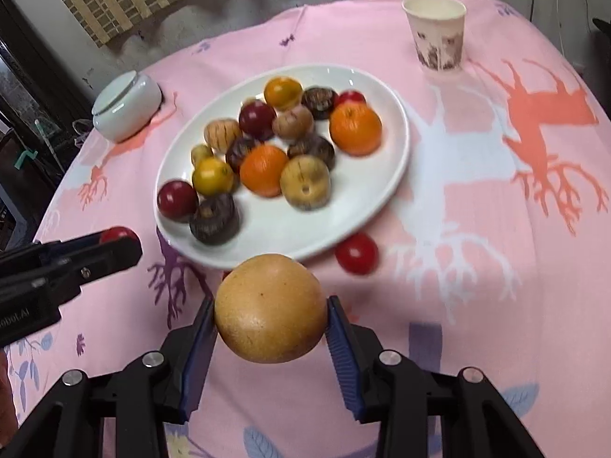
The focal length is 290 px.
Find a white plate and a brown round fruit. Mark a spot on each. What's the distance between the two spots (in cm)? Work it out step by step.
White plate: at (364, 183), depth ≈ 22.6 cm
Brown round fruit: at (270, 304), depth ≈ 10.2 cm
Gap across the image ≈ 10.0 cm
Depth gap = 22.6 - 10.2 = 12.4 cm
Total distance = sqrt(gap across the image^2 + depth gap^2) = sqrt(10.0^2 + 12.4^2) = 15.9 cm
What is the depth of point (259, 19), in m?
0.829
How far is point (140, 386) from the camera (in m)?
0.063
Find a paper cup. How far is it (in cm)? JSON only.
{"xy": [436, 55], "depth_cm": 23.2}
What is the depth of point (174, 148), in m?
0.316
